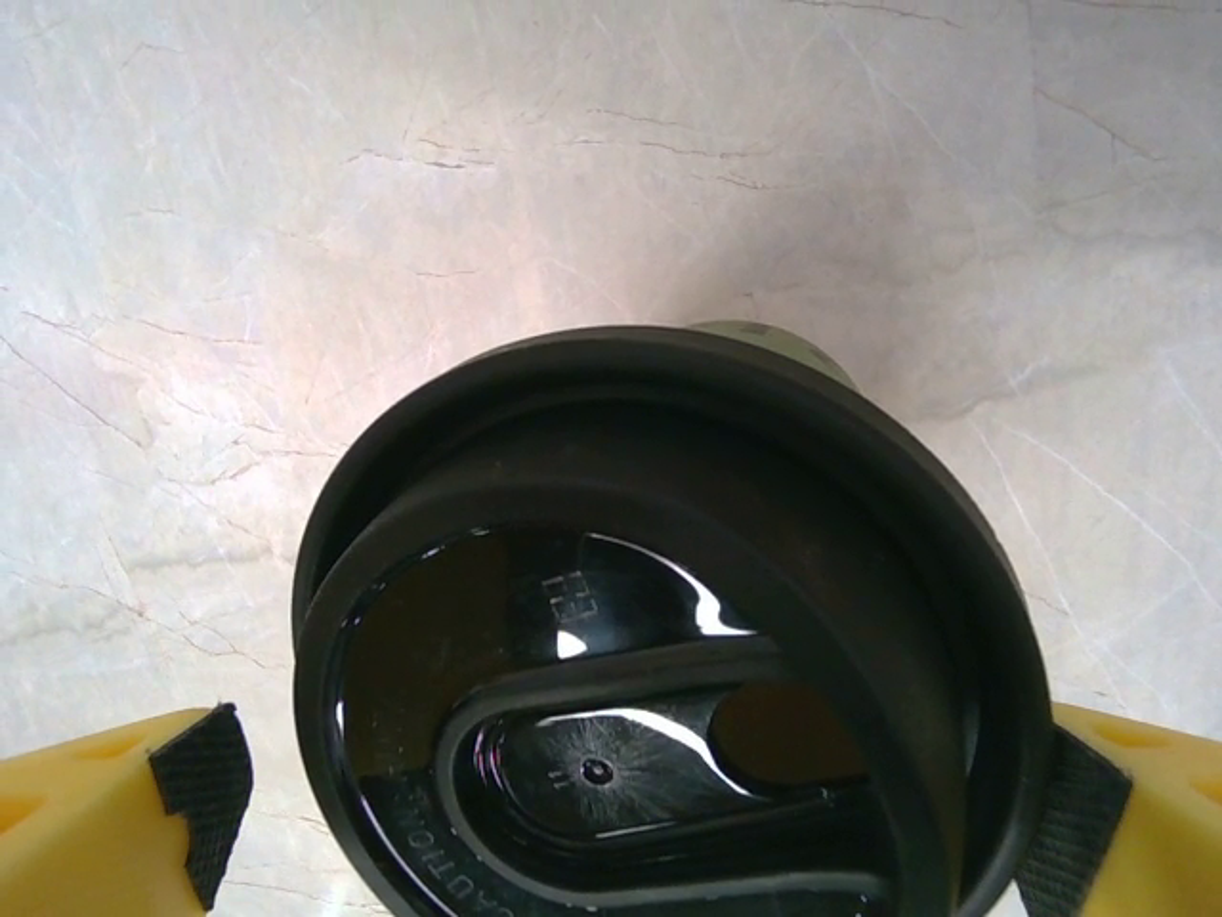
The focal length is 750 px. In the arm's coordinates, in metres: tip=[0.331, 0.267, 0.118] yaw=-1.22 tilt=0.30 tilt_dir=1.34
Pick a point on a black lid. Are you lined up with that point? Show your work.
Black lid: at (659, 667)
Spot straight below the gripper: (614, 744)
Gap right in the picture ~ 0.009 m
Gap up in the picture ~ 0.021 m
Picture right, in the arm's axes = (cos(yaw), sin(yaw)) = (cos(-1.22), sin(-1.22)) = (0.344, -0.939)
Picture up, in the arm's axes = (-sin(yaw), cos(yaw)) = (0.939, 0.344)
Move = gap right * picture right + gap up * picture up = 0.009 * (0.344, -0.939) + 0.021 * (0.939, 0.344) = (0.023, -0.001) m
Target = tip + move = (0.331, 0.267) + (0.023, -0.001) = (0.354, 0.266) m
Length of the move = sqrt(0.023**2 + (-0.001)**2) = 0.023 m
Lined up (within 0.02 m)? 0.023 >= 0.02, so no
